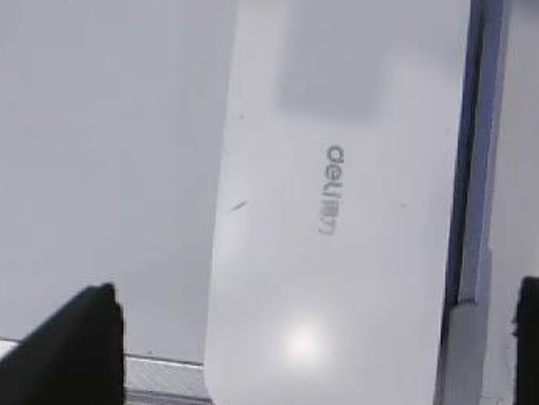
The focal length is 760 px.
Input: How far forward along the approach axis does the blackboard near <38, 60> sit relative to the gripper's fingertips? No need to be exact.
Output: 0.14 metres.
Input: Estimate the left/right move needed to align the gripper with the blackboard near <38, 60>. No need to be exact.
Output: Left: 0.09 metres.
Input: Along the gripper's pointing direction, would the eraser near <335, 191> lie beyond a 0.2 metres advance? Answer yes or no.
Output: No.
